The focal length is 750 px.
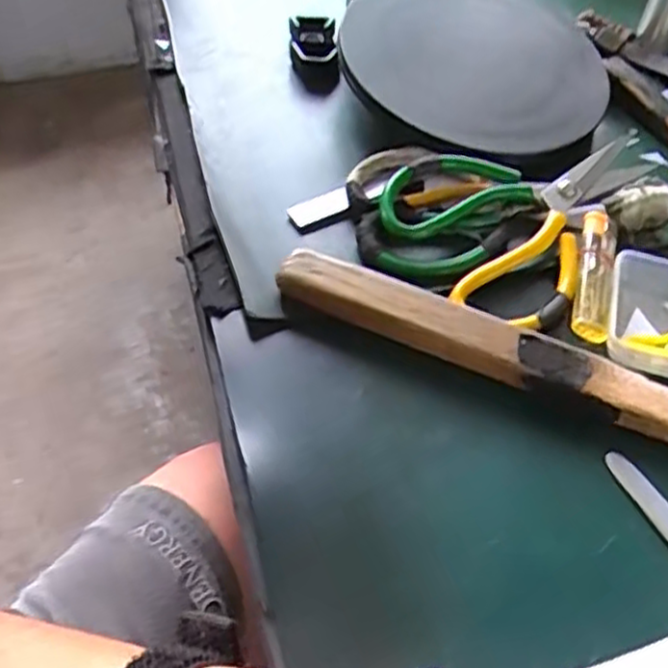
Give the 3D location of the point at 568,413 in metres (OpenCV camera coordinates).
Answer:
(0.122, 0.041, 0.391)

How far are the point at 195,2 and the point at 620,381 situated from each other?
53.5 cm

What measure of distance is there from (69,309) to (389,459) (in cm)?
114.7

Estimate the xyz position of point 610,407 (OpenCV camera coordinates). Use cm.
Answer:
(14.3, 3.8, 38.9)

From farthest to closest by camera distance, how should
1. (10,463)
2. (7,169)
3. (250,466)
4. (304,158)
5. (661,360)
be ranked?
(7,169) > (10,463) > (304,158) > (661,360) > (250,466)

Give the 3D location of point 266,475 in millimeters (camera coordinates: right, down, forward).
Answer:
(-34, 70, 371)

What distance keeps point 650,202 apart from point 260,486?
11.89 inches

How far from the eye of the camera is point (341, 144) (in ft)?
1.846

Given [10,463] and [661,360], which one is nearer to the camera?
[661,360]

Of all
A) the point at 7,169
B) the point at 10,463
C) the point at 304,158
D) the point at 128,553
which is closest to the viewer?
the point at 128,553

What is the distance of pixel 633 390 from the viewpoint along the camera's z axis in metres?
0.386

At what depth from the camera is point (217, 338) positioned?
0.425 meters

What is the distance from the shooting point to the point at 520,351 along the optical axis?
397mm

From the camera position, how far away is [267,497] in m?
0.368

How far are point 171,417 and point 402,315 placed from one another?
89.6cm

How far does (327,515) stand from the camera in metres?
0.370

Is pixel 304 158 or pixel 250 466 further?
pixel 304 158

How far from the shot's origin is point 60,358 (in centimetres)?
132.2

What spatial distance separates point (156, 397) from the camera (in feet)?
4.220

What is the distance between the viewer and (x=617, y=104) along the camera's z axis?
1.820 ft

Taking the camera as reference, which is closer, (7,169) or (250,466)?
(250,466)

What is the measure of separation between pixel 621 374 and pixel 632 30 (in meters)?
0.403

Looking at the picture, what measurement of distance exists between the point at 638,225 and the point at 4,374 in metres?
1.063
